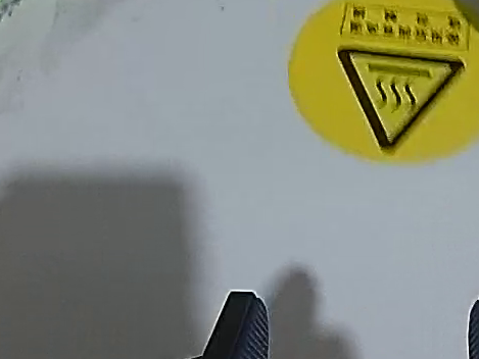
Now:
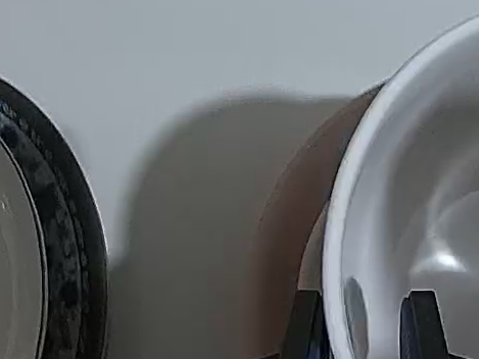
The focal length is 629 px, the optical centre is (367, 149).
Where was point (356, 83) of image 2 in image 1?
out of view
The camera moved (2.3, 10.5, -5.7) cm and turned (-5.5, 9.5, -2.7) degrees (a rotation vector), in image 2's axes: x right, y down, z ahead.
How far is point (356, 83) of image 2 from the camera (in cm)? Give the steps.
Same point in image 1: out of view, so can't triangulate
Estimated depth ≈ 28.0 cm
